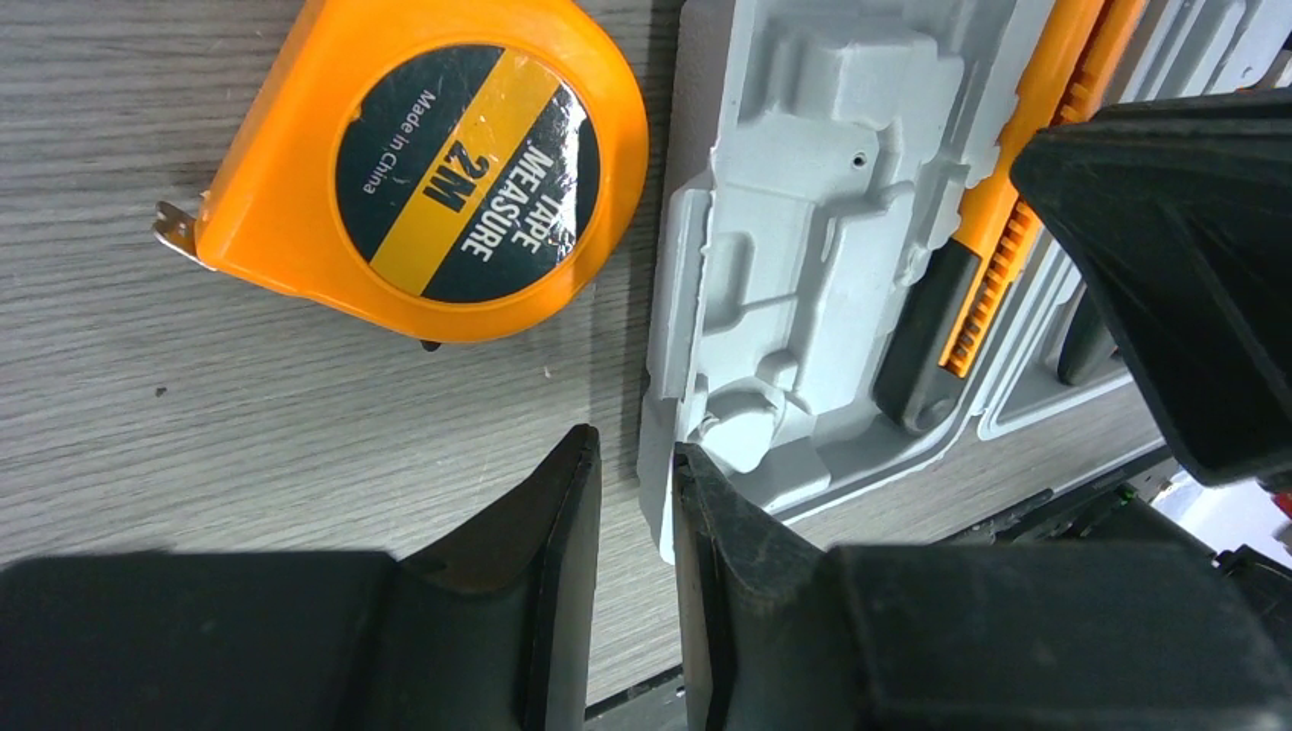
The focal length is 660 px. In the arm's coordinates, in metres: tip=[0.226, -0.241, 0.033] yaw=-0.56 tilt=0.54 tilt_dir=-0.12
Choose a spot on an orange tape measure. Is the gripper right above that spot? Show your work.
Orange tape measure: at (424, 197)
Going straight down, the gripper lands at: (589, 391)
Gap right in the image ≈ -0.033 m
Gap up in the image ≈ 0.066 m
Image right, in the arm's axes = (cos(yaw), sin(yaw)) = (cos(-0.56), sin(-0.56)) = (0.847, -0.531)
Image up, in the arm's axes = (-sin(yaw), cos(yaw)) = (0.531, 0.847)
Move = gap right × image right + gap up × image up = -0.033 × (0.847, -0.531) + 0.066 × (0.531, 0.847) = (0.007, 0.073) m
Target = tip + move = (0.226, -0.241) + (0.007, 0.073) = (0.233, -0.168) m
Length of the move = √(0.007² + 0.073²) = 0.073 m
Lined up (within 0.02 m)? 0.073 ≥ 0.02, so no
